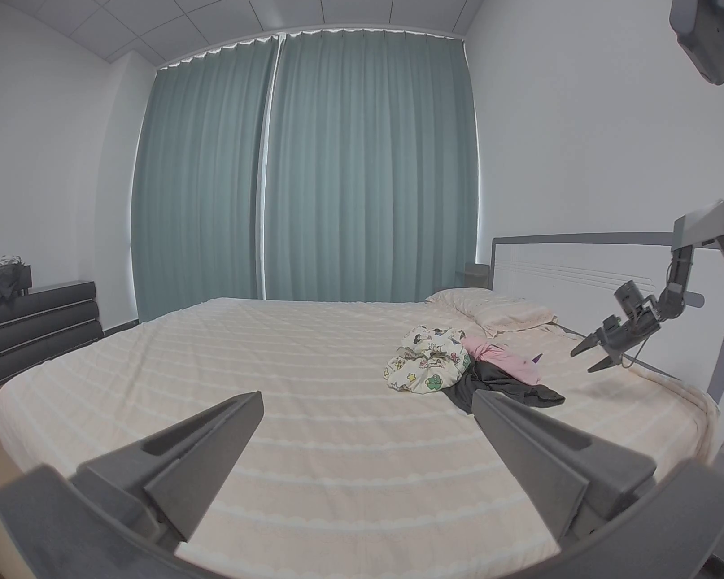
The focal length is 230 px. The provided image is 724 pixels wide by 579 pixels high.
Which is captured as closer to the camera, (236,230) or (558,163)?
(558,163)

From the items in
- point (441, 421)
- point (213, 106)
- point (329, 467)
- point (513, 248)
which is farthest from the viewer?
point (213, 106)

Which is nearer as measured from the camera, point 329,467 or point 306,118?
point 329,467

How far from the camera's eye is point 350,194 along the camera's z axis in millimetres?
1755

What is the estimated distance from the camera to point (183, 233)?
5.898ft

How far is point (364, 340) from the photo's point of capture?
887 millimetres

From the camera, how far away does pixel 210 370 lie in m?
0.596

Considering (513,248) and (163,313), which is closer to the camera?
(513,248)

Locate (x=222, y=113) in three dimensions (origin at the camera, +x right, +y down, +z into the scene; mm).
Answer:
(-1282, -1594, 1595)

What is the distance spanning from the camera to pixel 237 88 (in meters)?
1.549

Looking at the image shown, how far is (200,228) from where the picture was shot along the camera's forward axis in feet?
5.876

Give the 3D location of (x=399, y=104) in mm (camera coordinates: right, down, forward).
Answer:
(308, -1551, 1611)

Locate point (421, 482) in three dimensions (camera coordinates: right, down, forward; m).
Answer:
(0.092, 0.304, 0.297)

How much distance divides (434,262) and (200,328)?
170.7cm

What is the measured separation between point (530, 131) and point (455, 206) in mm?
858

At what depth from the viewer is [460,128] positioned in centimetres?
163.8

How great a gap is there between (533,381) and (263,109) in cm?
248.8

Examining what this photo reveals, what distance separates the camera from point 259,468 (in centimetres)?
31.0

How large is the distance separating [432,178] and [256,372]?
182.6 cm

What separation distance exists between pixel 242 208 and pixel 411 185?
1.408 meters

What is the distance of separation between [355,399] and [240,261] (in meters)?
1.729

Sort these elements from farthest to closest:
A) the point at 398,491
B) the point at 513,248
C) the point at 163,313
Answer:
1. the point at 163,313
2. the point at 513,248
3. the point at 398,491

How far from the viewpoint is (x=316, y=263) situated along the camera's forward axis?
6.069ft
